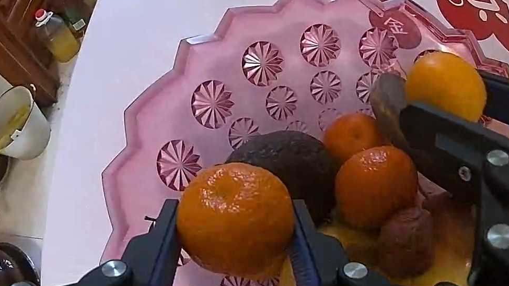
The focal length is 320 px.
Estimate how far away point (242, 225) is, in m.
0.094
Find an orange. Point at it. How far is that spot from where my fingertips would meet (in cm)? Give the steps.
Where the fingertips would meet: at (228, 212), depth ≈ 13.1 cm
Orange: at (235, 221), depth ≈ 9.5 cm
Forward = object depth - fingertip depth = 9.5 - 13.1 = -3.6 cm
Right of the fingertips ≈ 0.2 cm
Down from the fingertips ≈ -0.7 cm
Total distance = sqrt(forward^2 + right^2 + down^2) = sqrt((-3.6)^2 + 0.2^2 + (-0.7)^2) = 3.7 cm
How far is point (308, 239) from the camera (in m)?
0.091
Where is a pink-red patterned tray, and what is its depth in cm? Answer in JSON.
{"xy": [297, 62], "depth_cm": 20.8}
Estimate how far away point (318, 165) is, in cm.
14.6
